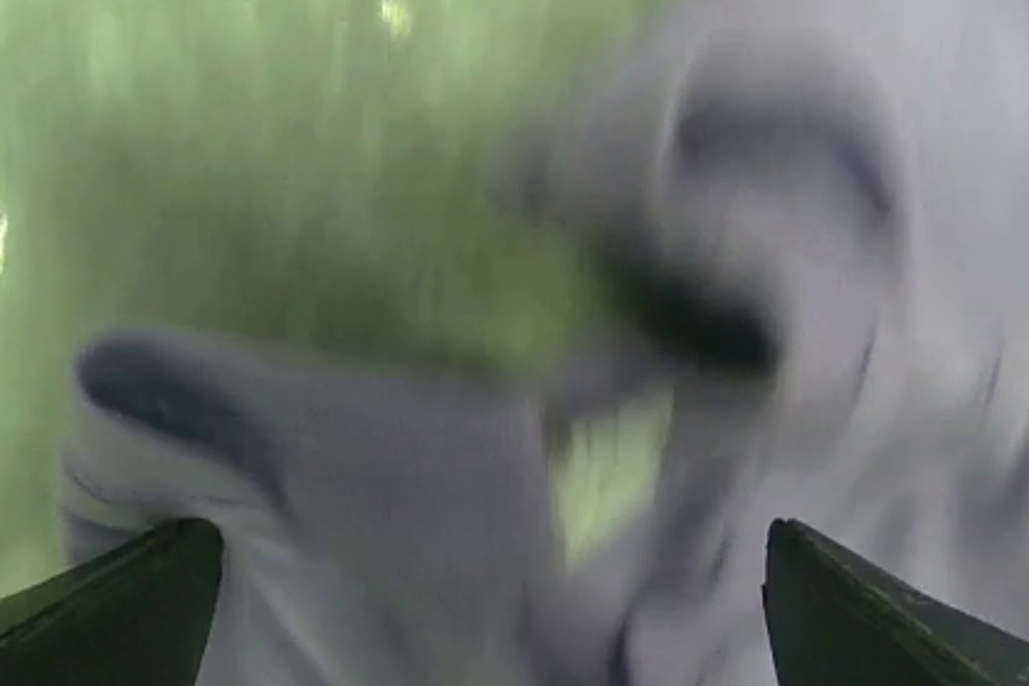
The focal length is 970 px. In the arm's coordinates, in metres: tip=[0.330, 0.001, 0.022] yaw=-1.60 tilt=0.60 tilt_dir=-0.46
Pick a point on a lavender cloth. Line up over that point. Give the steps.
Lavender cloth: at (978, 127)
Where the gripper would land: (468, 509)
Gap right in the image ≈ 0.086 m
Gap up in the image ≈ 0.060 m
Image right, in the arm's axes = (cos(yaw), sin(yaw)) = (cos(-1.60), sin(-1.60)) = (-0.029, -1.000)
Image up, in the arm's axes = (-sin(yaw), cos(yaw)) = (1.000, -0.029)
Move = gap right × image right + gap up × image up = 0.086 × (-0.029, -1.000) + 0.060 × (1.000, -0.029) = (0.058, -0.088) m
Target = tip + move = (0.330, 0.001) + (0.058, -0.088) = (0.388, -0.087) m
Length of the move = √(0.058² + (-0.088)²) = 0.105 m
Lined up to begin with (within 0.02 m)? 0.105 ≥ 0.02, so no
